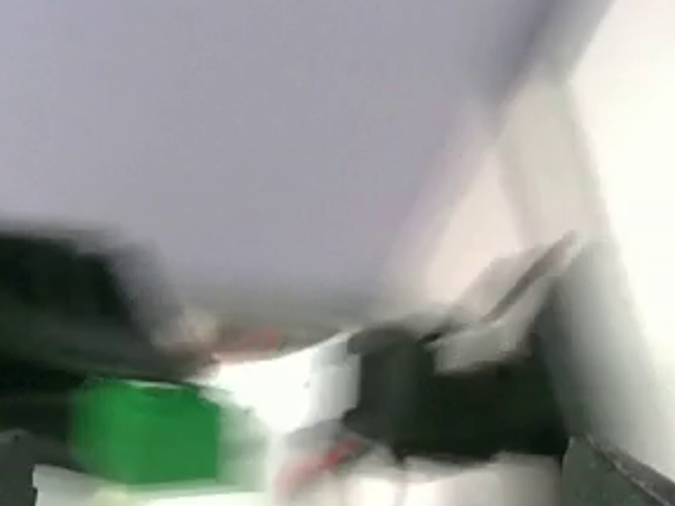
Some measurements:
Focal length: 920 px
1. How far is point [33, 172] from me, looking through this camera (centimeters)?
It's 76.9 centimeters away.
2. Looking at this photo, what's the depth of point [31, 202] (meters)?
Roughly 0.790 meters.
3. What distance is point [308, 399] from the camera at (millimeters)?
535 millimeters or so.
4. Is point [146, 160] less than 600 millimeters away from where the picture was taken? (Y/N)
N
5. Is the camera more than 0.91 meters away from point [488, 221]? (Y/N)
N
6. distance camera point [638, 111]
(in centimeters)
It's about 51.4 centimeters away.
